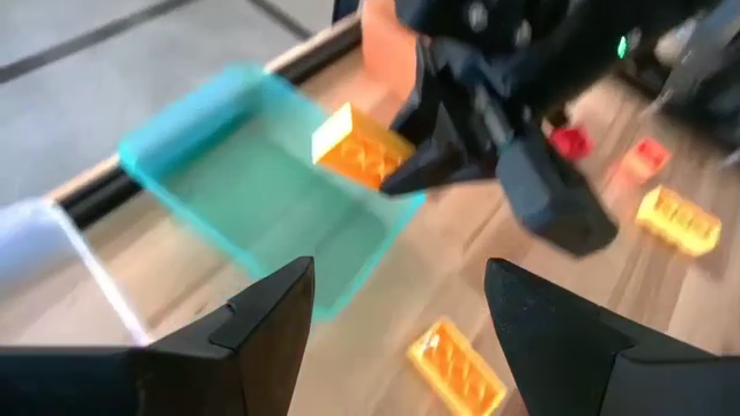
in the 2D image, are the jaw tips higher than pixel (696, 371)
yes
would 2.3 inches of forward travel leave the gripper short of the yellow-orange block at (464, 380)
yes
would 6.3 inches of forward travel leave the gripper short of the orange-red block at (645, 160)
yes
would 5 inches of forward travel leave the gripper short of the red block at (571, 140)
yes
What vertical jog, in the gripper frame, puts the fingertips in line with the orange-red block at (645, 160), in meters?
down by 0.027 meters
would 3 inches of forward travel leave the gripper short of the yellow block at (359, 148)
yes
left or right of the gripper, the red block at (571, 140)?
right
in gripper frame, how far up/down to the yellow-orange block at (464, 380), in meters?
down by 0.140 meters
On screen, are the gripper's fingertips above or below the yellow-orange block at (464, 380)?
above
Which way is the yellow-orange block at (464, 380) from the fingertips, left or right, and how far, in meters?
right by 0.052 meters
